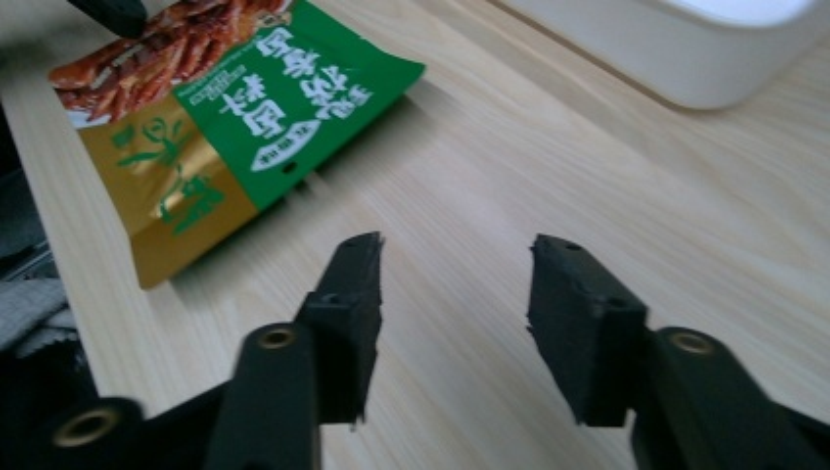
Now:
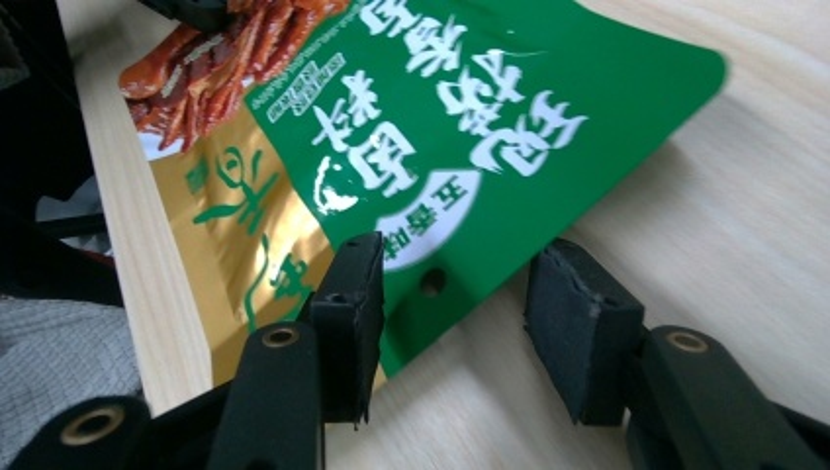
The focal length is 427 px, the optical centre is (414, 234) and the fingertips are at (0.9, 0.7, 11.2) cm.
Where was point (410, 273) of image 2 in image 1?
[277, 167]
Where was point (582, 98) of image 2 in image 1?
[373, 86]
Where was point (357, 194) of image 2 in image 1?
[247, 138]
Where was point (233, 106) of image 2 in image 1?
[161, 94]
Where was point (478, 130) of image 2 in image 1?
[322, 104]
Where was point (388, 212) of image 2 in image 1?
[266, 144]
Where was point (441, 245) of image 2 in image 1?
[295, 154]
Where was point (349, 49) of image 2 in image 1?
[248, 63]
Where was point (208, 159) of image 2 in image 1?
[135, 126]
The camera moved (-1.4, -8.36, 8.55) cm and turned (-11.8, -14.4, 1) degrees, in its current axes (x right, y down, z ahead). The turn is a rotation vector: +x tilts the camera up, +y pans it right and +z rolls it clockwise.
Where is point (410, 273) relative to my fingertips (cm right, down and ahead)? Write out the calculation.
Match in image 1: (277, 167)
Lens distortion: small
Without the rotation = (277, 167) rotated by (11.8, 14.4, -1) degrees = (383, 79)
Disparity in y = 79 - 273 = -194 px
Pixels from centre = 79 - 234 = -155 px
Depth = (focal length · move down - pixels from centre · move ahead) / disparity = (427 · (-8.36) - (-155) · 8.55) / (-194) = (-3569.72 - (-1325.25)) / (-194) = -2244.47 / (-194) = 11.6 cm
Right of the camera = (x - centre x) · depth / focal length = (410 - 414) · 11.6 / 427 = -0.1 cm
Down from the camera = (y - centre y) · depth / focal length = (273 - 234) · 11.6 / 427 = 1.1 cm
Offset = (right, down, depth) - fingertips = (-0.1, 1.1, 11.6) - (0.9, 0.7, 11.2) = (-1.0, 0.4, 0.4) cm
Between the fingers? yes
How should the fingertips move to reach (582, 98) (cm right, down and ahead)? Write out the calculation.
Match in image 1: (373, 86)
Lens distortion: small
Without the rotation = (373, 86) rotated by (11.8, 14.4, -1) degrees = (479, -24)
Disparity in y = -24 - 98 = -122 px
Pixels from centre = -24 - 234 = -258 px
Depth = (focal length · move down - pixels from centre · move ahead) / disparity = (427 · (-8.36) - (-258) · 8.55) / (-122) = (-3569.72 - (-2205.9)) / (-122) = -1363.82 / (-122) = 11.2 cm
Right of the camera = (x - centre x) · depth / focal length = (582 - 414) · 11.2 / 427 = 4.4 cm
Down from the camera = (y - centre y) · depth / focal length = (98 - 234) · 11.2 / 427 = -3.6 cm
Offset = (right, down, depth) - fingertips = (4.4, -3.6, 11.2) - (0.9, 0.7, 11.2) = (3.5, -4.3, 0.0) cm
Between the fingers? no
